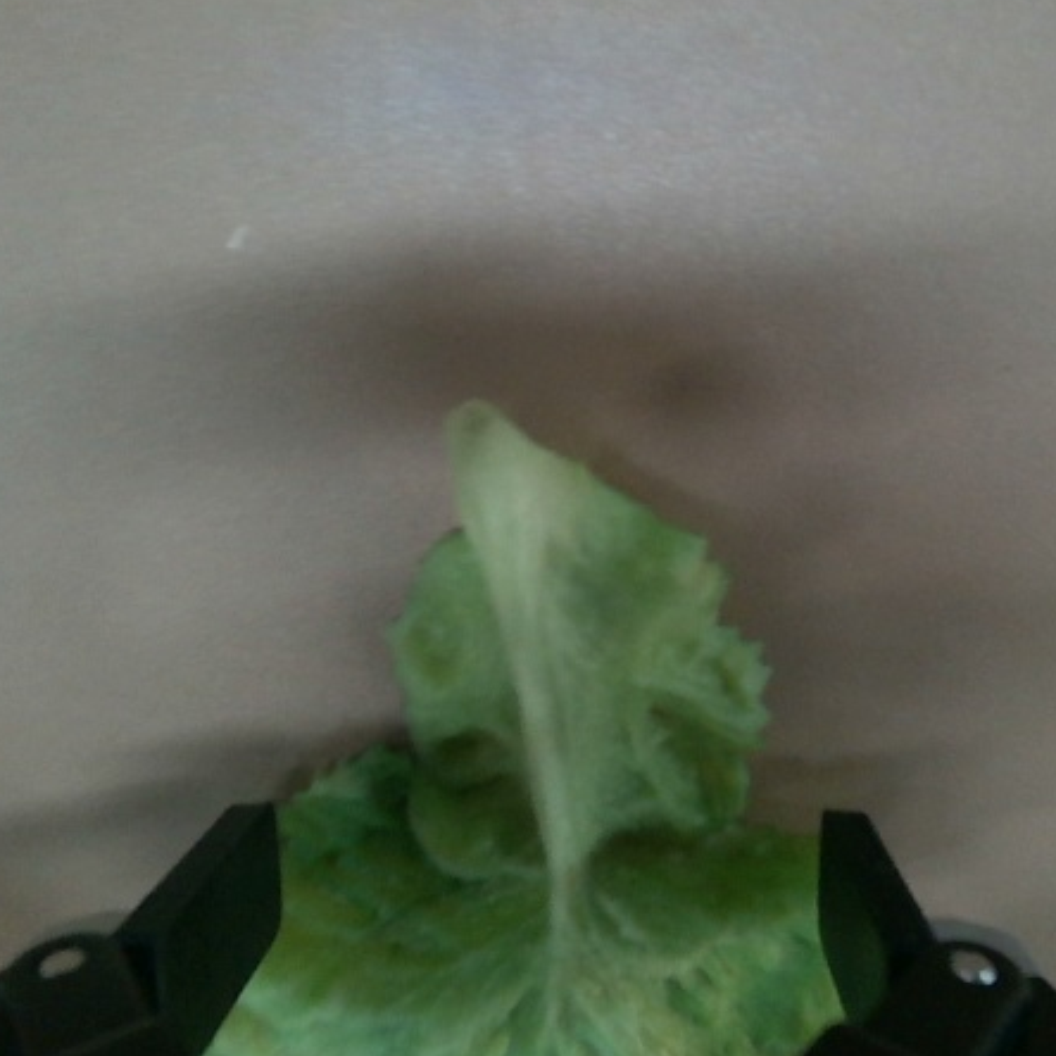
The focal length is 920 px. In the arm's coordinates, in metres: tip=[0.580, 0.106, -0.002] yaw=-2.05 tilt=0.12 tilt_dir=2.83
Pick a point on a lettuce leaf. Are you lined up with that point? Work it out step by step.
Lettuce leaf: pixel (531, 888)
Going straight down, the gripper lands at: (558, 833)
Error right in the picture ≈ -0.004 m
Error up in the picture ≈ -0.002 m
Picture right, in the arm's axes = (cos(yaw), sin(yaw)) = (cos(-2.05), sin(-2.05)) = (-0.461, -0.887)
Picture up, in the arm's axes = (-sin(yaw), cos(yaw)) = (0.887, -0.461)
Move = error right × picture right + error up × picture up = -0.004 × (-0.461, -0.887) + (-0.002) × (0.887, -0.461) = (0.000, 0.004) m
Target = tip + move = (0.580, 0.106) + (0.000, 0.004) = (0.580, 0.110) m
Length of the move = √(0.000² + 0.004²) = 0.004 m
Lined up (within 0.02 m)? 0.004 < 0.02, so yes
